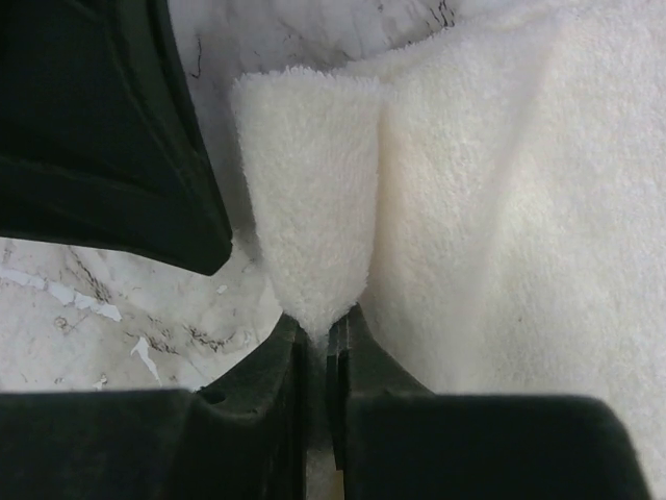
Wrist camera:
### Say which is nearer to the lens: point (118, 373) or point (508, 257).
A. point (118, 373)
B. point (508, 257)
B

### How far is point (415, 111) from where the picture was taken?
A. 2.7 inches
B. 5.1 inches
B

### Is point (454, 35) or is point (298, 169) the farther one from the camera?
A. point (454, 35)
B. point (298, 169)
A

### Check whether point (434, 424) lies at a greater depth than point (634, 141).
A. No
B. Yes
A

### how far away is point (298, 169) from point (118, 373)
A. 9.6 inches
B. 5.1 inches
B

